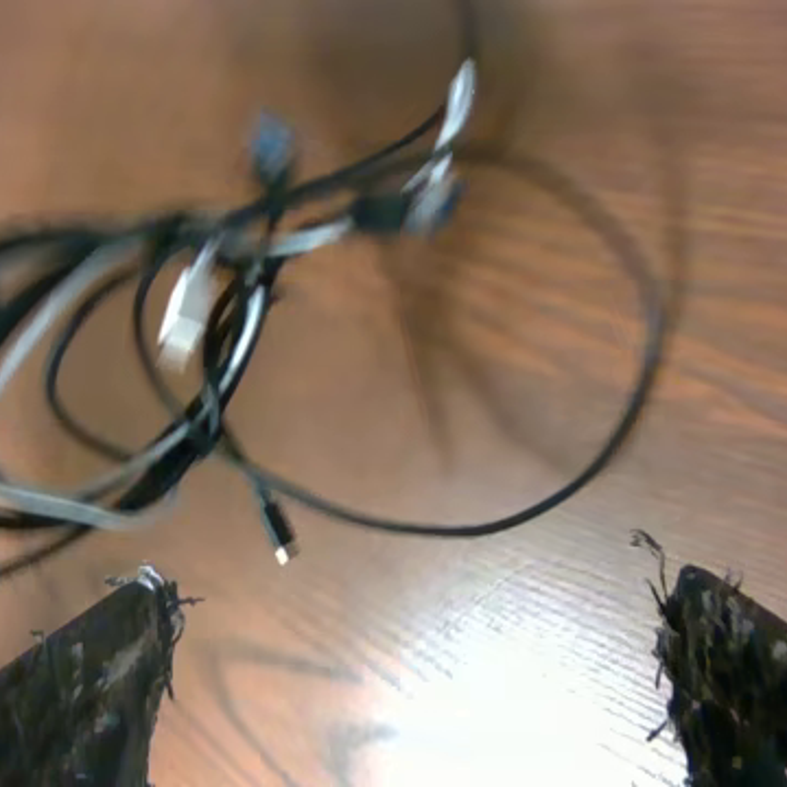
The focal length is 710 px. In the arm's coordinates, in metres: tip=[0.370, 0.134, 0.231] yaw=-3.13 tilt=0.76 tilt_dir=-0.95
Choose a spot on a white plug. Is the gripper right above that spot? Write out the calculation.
White plug: at (193, 294)
Where the gripper would land: (665, 559)
Error right in the picture ≈ -0.087 m
Error up in the picture ≈ 0.076 m
Picture right, in the arm's axes = (cos(yaw), sin(yaw)) = (cos(-3.13), sin(-3.13)) = (-1.000, -0.012)
Picture up, in the arm's axes = (-sin(yaw), cos(yaw)) = (0.012, -1.000)
Move = error right × picture right + error up × picture up = -0.087 × (-1.000, -0.012) + 0.076 × (0.012, -1.000) = (0.088, -0.075) m
Goal = tip + move = (0.370, 0.134) + (0.088, -0.075) = (0.458, 0.059) m
Distance to move = √(0.088² + (-0.075)²) = 0.116 m
Lined up (within 0.02 m)? 0.116 ≥ 0.02, so no
